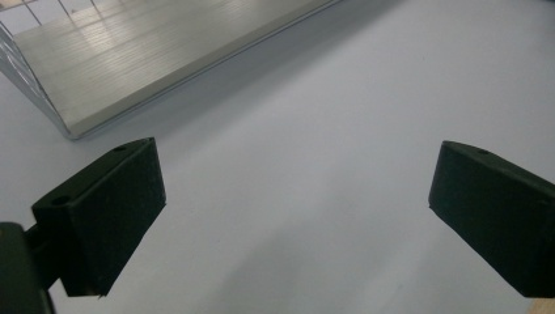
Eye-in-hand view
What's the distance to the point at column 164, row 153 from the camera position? 19.0 cm.
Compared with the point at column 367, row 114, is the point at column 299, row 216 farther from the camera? No.
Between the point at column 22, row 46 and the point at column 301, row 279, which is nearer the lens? The point at column 301, row 279.
